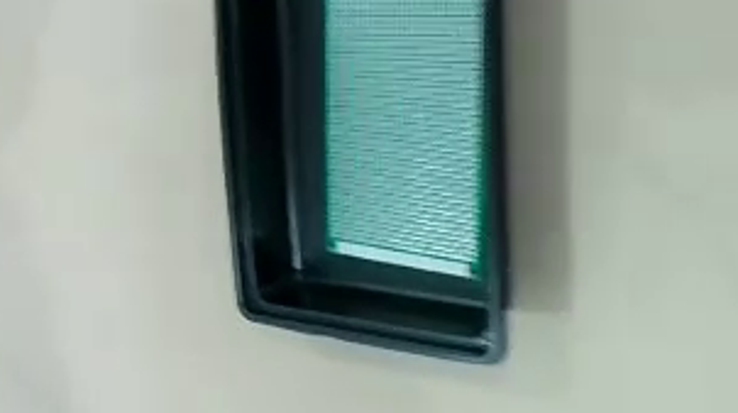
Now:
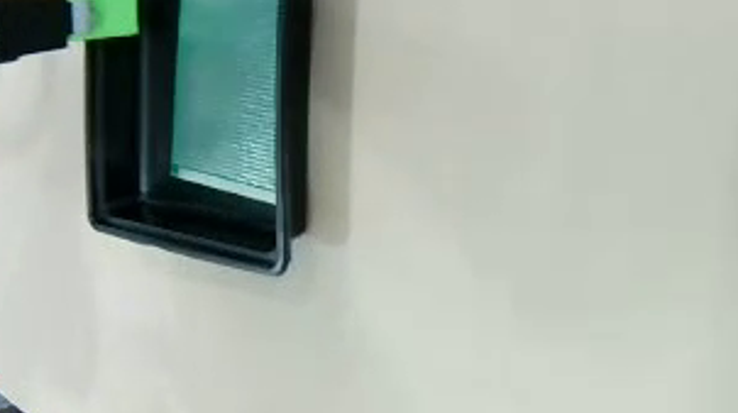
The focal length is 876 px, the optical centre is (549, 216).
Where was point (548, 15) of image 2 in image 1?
out of view
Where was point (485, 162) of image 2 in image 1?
out of view
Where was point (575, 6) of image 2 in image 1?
out of view
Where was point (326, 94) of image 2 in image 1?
[529, 146]
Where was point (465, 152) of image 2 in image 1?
[727, 207]
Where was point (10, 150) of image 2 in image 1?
[43, 218]
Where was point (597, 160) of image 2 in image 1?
out of view
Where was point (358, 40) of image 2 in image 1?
[573, 85]
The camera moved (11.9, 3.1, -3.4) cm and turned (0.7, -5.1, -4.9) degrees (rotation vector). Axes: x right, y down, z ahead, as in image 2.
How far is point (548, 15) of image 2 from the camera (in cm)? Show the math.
In image 1: out of view, so can't triangulate
Depth by eye ≈ 29.8 cm
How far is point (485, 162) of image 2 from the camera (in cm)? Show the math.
In image 1: out of view, so can't triangulate
Depth by eye ≈ 32.1 cm
